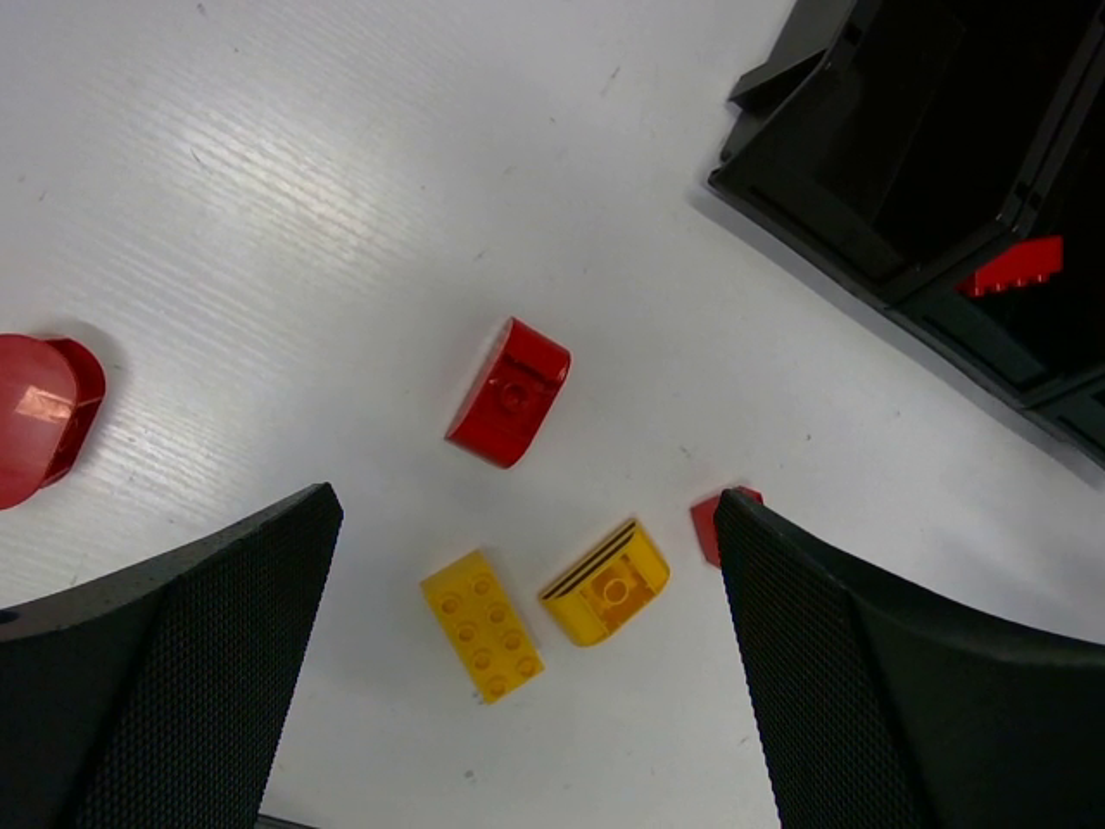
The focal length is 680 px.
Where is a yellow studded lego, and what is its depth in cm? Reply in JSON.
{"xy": [467, 596], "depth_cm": 30.2}
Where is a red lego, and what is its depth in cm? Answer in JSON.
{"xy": [511, 396], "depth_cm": 29.7}
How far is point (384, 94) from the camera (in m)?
0.28
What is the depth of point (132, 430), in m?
0.27
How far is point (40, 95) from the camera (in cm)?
24.5
